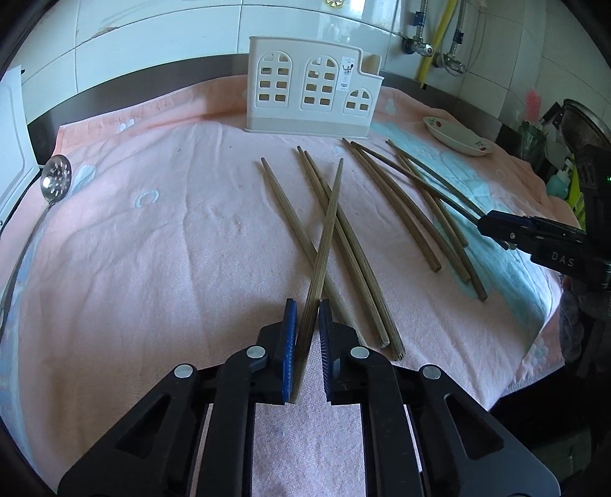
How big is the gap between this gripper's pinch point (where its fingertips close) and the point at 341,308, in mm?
20

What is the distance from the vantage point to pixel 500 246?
204 mm

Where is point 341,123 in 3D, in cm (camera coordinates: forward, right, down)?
(30.9, 4.8, -18.0)

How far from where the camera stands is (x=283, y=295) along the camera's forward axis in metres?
0.136

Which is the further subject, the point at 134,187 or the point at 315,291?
the point at 134,187

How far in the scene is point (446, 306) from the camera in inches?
5.64

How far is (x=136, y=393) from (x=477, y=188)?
0.446 meters

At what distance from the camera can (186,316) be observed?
11.6 cm

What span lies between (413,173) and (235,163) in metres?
0.212

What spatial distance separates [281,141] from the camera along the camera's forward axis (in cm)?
28.3

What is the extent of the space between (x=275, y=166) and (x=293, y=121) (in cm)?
11.0

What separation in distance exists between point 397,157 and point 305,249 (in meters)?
0.230

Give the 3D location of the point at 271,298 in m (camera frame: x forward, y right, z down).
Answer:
(0.134, -0.021, 0.030)

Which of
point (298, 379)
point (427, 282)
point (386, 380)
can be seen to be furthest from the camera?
point (427, 282)

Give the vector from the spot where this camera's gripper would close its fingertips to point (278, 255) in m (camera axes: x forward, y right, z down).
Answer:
(0.025, -0.019, -0.029)

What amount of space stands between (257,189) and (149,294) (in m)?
0.127

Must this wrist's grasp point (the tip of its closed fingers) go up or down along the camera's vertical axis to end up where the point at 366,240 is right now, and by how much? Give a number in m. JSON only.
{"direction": "up", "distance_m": 0.040}

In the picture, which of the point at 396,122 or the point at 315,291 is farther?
the point at 396,122

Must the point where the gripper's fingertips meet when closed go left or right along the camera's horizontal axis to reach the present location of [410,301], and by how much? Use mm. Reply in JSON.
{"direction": "right", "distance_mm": 68}

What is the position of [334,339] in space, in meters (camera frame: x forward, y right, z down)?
(0.088, 0.010, 0.037)

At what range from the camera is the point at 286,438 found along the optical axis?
0.269ft

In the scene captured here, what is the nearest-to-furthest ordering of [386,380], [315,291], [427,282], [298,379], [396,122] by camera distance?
1. [386,380]
2. [298,379]
3. [315,291]
4. [427,282]
5. [396,122]

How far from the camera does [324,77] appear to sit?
0.252 metres

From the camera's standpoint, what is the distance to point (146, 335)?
0.102 metres

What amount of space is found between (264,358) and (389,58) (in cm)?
61.2

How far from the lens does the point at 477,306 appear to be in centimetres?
14.6

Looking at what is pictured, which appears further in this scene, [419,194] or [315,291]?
[419,194]
